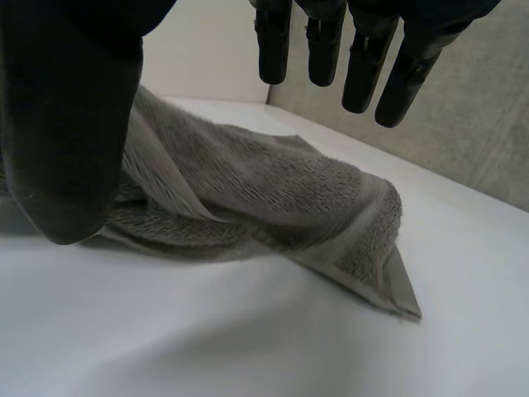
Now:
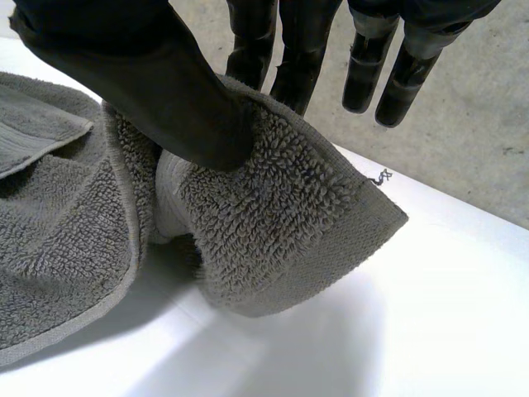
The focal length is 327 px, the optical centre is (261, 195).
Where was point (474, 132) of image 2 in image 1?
out of view
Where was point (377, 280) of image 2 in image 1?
out of view
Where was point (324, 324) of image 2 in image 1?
out of view
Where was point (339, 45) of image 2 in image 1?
out of view
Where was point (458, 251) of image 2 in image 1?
out of view
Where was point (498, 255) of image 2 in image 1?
out of view
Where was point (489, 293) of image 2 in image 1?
out of view
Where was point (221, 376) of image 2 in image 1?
out of view
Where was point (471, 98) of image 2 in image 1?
out of view
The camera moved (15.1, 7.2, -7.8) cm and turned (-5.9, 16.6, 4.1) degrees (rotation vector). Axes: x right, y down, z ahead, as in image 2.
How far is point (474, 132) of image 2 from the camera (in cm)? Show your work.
Match in image 1: out of view, so can't triangulate
Depth by eye ≈ 54.8 cm
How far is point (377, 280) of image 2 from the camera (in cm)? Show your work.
Match in image 1: out of view, so can't triangulate
Depth by eye ≈ 34.1 cm
